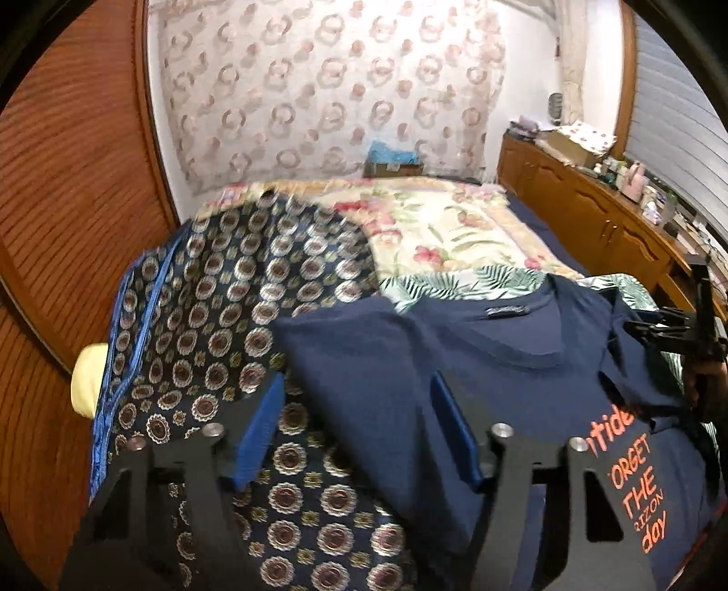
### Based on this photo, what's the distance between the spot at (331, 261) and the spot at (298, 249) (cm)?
2.4 centimetres

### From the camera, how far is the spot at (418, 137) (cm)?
153.4 centimetres

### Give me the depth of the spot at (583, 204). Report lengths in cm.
104.6 centimetres

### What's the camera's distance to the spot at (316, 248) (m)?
0.186 metres

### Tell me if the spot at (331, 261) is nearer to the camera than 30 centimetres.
Yep

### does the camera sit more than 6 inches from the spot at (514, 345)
Yep

